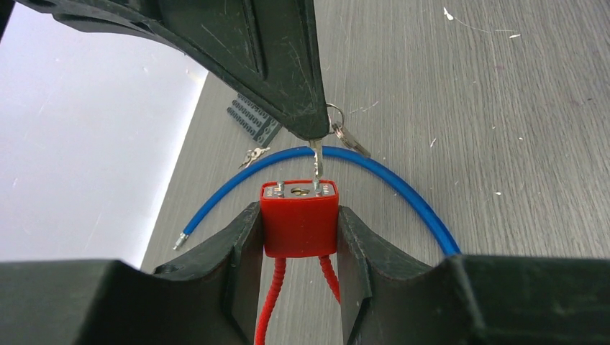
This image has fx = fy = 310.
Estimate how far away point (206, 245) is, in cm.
9.4
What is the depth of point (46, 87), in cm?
53.0
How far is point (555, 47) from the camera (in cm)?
26.1
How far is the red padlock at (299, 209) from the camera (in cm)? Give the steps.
Physical size ≈ 3.4 cm
Endpoints: (299, 180), (299, 257)
Size in pixels = 257 − 180 = 77 px
Depth = focal length × physical size ÷ size in pixels = 310 × 3.4 ÷ 77 = 13.7 cm
